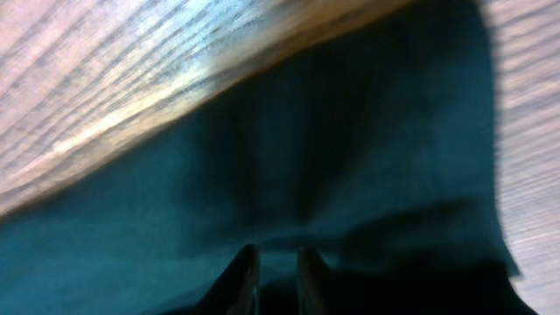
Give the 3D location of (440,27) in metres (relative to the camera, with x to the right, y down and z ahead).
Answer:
(0.050, -0.040, 0.087)

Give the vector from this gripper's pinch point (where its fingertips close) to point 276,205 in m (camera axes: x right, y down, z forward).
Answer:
(-0.001, -0.013, 0.035)

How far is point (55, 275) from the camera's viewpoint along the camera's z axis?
170mm

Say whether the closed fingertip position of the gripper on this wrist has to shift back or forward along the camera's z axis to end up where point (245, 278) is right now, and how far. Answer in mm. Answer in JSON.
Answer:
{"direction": "back", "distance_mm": 23}

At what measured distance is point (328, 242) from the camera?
141mm

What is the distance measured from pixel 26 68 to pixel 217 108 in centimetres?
7.1

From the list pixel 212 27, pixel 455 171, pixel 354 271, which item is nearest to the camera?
pixel 212 27

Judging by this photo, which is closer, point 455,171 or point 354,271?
point 455,171

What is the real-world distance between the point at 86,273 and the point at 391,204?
0.579 ft

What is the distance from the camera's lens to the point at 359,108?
103 mm

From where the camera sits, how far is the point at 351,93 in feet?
0.328

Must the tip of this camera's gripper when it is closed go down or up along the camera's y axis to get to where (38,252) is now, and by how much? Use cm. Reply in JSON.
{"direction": "down", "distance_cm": 2.0}

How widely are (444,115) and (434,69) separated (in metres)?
0.018

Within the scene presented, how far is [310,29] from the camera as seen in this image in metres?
0.090

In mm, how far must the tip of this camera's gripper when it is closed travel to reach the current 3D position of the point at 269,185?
37

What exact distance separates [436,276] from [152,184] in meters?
0.151

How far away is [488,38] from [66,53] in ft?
0.461

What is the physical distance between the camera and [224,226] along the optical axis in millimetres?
139

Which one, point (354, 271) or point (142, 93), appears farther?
point (354, 271)

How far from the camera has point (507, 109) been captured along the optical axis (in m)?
0.099

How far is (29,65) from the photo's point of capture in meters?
0.102

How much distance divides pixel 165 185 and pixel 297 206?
0.199 feet

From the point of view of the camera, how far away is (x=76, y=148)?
0.395ft

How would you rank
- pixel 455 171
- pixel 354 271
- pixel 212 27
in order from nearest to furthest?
1. pixel 212 27
2. pixel 455 171
3. pixel 354 271

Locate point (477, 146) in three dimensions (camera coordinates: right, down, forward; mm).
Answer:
(77, -4, 108)

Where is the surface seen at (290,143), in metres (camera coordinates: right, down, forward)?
(0.005, -0.005, 0.112)

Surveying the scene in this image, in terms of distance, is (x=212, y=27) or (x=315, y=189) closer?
(x=212, y=27)
